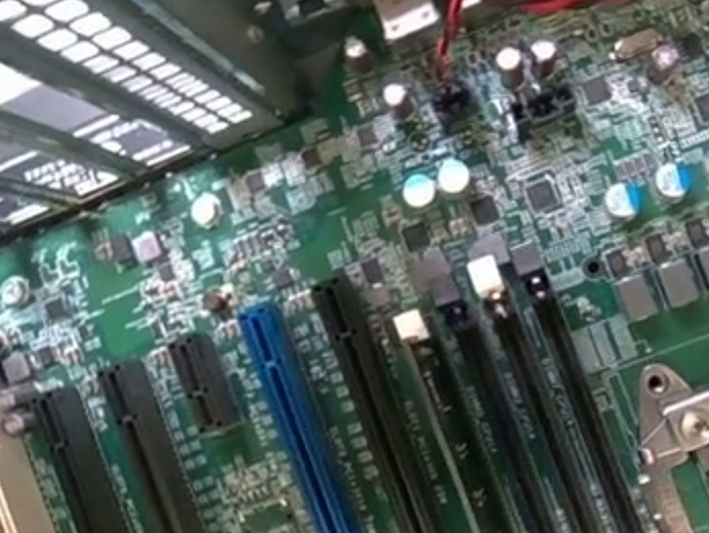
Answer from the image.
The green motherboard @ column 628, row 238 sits 19.5 centimeters from the camera.
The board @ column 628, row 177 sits 19.6 centimeters from the camera.
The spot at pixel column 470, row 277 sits 20.3 centimeters from the camera.
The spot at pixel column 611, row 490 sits 18.7 centimeters from the camera.
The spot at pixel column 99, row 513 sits 21.5 centimeters from the camera.
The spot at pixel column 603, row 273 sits 19.6 centimeters from the camera.
